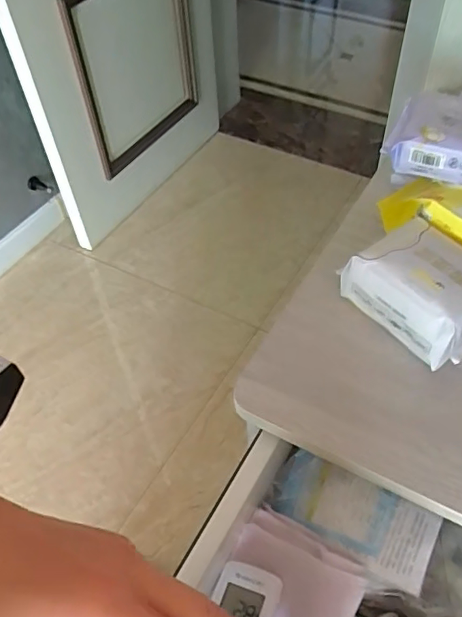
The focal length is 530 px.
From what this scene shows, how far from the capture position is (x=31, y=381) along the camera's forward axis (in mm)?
1383

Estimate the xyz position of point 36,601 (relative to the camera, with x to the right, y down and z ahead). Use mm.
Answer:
(-69, 105, 191)

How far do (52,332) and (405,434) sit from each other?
130.6 cm

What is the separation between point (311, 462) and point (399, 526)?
0.095 metres

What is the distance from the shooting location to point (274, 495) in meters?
0.475

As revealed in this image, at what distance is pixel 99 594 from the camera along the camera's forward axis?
0.195 m

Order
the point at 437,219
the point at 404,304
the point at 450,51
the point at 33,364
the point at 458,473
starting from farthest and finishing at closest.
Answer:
1. the point at 33,364
2. the point at 450,51
3. the point at 437,219
4. the point at 404,304
5. the point at 458,473

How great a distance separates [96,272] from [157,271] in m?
0.202

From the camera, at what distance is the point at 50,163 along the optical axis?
1.617 m

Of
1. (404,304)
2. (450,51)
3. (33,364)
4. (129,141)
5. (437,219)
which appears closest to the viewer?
(404,304)

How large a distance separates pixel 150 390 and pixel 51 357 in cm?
29.7

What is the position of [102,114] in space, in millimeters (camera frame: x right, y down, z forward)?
(-365, -554, 1565)

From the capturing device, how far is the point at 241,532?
0.438 meters

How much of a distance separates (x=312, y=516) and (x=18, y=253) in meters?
1.456

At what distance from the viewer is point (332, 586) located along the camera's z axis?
0.381m

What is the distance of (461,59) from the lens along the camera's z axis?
64.2 centimetres

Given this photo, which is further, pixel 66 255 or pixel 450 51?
pixel 66 255

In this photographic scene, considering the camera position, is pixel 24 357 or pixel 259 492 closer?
pixel 259 492

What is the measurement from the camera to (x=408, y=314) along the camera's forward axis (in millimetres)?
417

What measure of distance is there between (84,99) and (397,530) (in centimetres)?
140.2

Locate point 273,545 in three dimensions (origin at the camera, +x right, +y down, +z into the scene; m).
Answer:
(0.035, 0.192, 0.426)

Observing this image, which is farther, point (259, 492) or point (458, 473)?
point (259, 492)

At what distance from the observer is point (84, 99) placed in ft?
4.854
